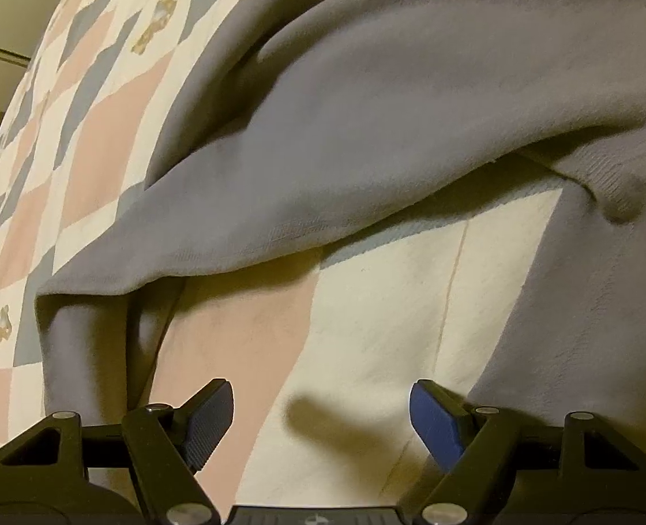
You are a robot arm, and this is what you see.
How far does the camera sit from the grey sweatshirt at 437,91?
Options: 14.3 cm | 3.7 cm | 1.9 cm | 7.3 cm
14.3 cm

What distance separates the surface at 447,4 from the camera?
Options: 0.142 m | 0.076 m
0.142 m

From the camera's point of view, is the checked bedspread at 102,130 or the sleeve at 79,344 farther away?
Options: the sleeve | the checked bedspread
the checked bedspread

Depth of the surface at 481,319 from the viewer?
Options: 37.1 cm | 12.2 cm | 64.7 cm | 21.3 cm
12.2 cm

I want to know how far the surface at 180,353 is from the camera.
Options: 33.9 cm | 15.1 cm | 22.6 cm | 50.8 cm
22.6 cm

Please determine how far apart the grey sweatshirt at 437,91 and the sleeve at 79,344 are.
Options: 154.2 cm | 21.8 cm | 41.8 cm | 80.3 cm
21.8 cm

